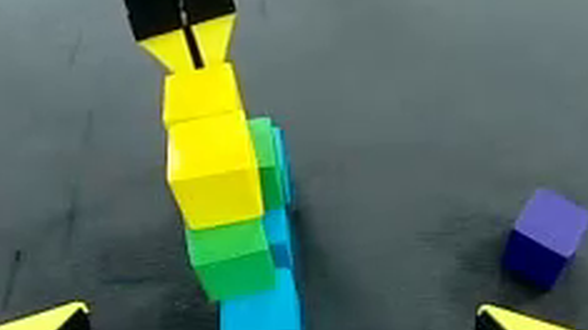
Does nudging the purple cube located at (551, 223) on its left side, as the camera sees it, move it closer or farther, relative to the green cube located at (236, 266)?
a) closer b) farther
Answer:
b
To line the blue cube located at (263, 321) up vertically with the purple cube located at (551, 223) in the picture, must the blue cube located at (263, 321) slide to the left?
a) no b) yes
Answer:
a
